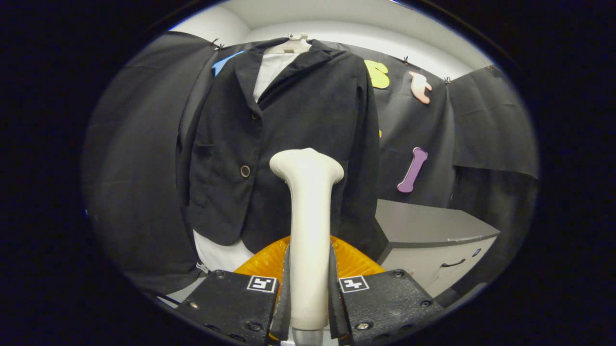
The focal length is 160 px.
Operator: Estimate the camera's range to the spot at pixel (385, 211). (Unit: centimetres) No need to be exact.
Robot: 38
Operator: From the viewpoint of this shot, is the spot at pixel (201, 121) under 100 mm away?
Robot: no
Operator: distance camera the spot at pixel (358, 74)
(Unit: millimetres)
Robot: 281
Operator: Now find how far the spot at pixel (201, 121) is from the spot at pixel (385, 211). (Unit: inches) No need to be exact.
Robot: 22
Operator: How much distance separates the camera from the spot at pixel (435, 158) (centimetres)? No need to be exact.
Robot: 71
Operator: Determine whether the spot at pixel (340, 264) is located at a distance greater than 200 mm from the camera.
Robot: no
